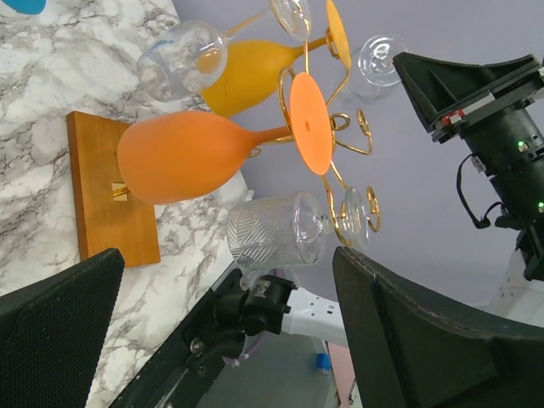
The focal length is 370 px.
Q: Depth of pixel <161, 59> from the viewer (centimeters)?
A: 37.1
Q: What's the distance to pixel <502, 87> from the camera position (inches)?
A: 14.1
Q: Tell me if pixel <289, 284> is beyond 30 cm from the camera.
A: yes
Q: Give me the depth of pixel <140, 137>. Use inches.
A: 12.2
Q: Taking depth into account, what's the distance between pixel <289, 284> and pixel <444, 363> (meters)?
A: 0.547
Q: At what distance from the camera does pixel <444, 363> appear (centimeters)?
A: 7.2
